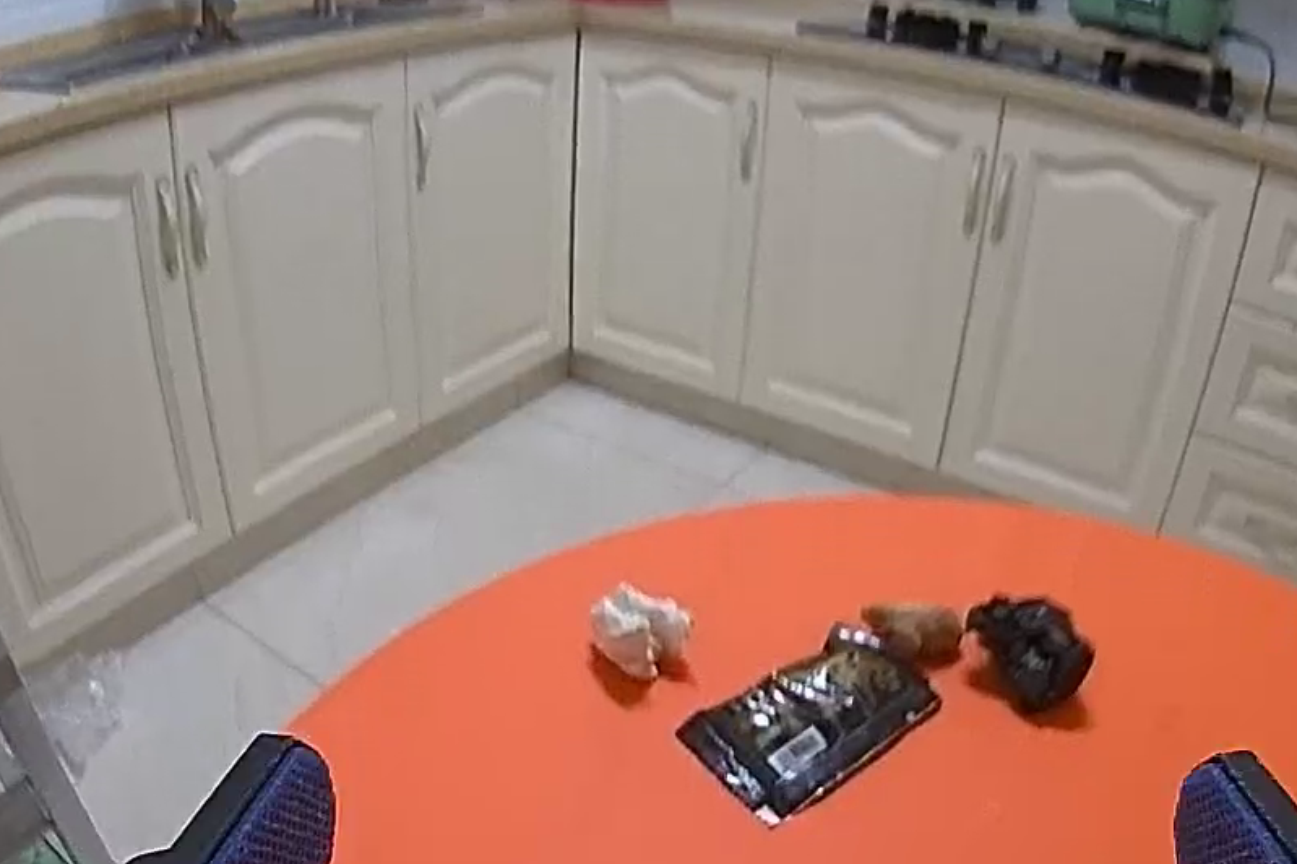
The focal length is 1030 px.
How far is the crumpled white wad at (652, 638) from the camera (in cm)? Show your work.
True size ≈ 4.1 cm
Opposite edges: (592, 619), (686, 649)
Size in pixels = √((686 − 592)² + (649 − 619)²) = 99 px
Depth = focal length × true size / size in pixels = 1030 × 4.1 / 99 = 42.7 cm
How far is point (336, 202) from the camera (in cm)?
155.2
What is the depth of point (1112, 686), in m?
0.41
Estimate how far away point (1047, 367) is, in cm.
168.6
